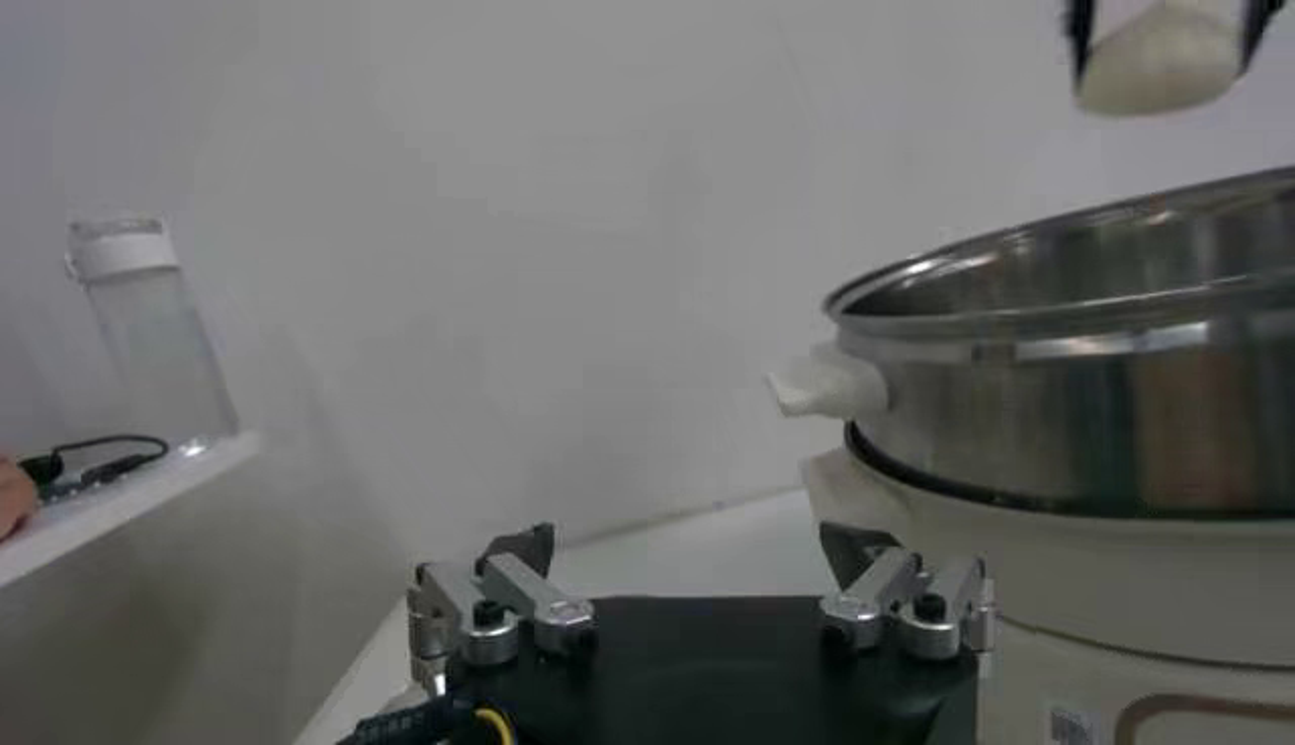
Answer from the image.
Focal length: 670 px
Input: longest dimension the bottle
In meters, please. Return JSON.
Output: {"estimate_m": 0.201}
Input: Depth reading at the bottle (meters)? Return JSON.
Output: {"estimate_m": 0.541}
